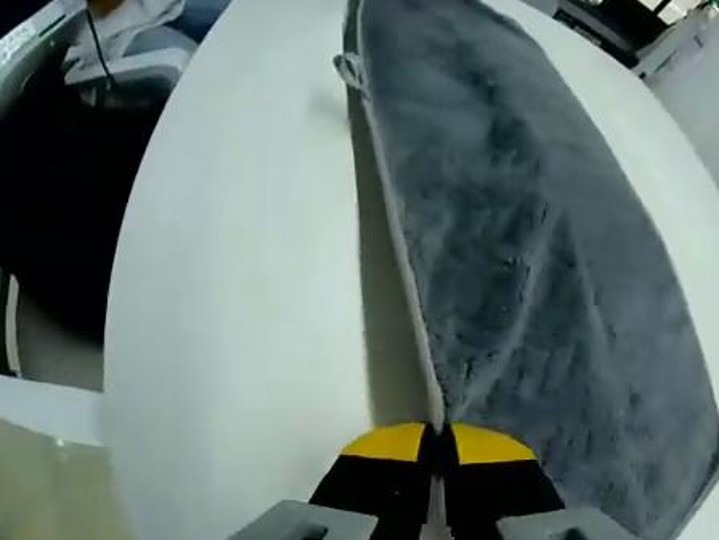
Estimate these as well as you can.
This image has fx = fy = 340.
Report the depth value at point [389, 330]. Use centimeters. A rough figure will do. 15 centimeters.
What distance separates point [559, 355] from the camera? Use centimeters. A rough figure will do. That's 15 centimeters.
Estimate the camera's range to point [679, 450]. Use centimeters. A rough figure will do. Looks like 14 centimeters.
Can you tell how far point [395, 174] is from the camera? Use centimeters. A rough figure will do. Depth: 18 centimeters.
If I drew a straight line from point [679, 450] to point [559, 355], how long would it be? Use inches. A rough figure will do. Just about 7 inches.
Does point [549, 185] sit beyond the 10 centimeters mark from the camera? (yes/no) yes
